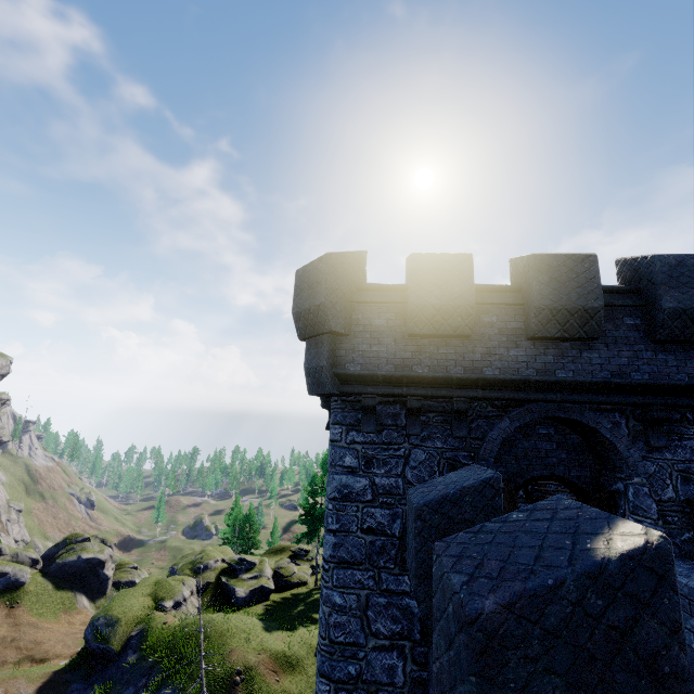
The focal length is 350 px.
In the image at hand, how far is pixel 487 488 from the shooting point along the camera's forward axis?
4.97 m

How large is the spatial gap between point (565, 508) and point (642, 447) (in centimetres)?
615

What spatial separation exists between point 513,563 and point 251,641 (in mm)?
23167

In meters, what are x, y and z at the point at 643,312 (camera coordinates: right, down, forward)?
(6.39, -0.74, 7.48)

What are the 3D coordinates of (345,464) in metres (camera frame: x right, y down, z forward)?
(-0.04, 2.63, 7.75)

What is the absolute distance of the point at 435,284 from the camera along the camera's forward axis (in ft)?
24.5

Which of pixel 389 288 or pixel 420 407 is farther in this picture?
pixel 389 288

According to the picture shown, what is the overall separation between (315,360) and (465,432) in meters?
3.68

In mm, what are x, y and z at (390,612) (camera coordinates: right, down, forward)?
(890, 5372, 7031)

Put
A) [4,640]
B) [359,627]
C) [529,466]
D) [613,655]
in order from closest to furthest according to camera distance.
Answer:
1. [613,655]
2. [359,627]
3. [529,466]
4. [4,640]

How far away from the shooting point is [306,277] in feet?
27.3

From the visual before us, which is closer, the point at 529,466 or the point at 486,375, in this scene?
the point at 486,375

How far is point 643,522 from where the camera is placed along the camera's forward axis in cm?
689

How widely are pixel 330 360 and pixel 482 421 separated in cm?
363

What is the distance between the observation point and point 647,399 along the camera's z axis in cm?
714

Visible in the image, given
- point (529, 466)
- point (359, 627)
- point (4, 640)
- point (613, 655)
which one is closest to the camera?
point (613, 655)

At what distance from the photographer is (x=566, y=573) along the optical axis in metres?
2.13

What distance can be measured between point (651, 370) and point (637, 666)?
7.14 meters

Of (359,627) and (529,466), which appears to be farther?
(529,466)

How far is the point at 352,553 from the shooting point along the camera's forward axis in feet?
24.1

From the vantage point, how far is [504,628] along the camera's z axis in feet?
6.75

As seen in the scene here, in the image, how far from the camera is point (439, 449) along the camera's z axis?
7.65m

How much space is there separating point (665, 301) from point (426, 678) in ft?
28.9
